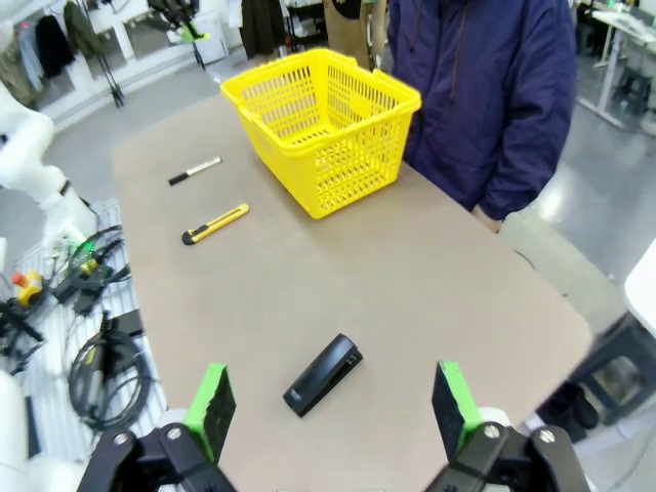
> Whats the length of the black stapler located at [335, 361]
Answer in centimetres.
Somewhere around 11.4 centimetres.
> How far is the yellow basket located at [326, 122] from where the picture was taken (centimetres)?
I'd estimate 85.4 centimetres.
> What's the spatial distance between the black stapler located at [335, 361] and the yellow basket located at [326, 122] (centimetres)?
About 60.4 centimetres, straight-line.
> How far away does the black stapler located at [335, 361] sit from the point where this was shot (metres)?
I'd estimate 0.450 metres.
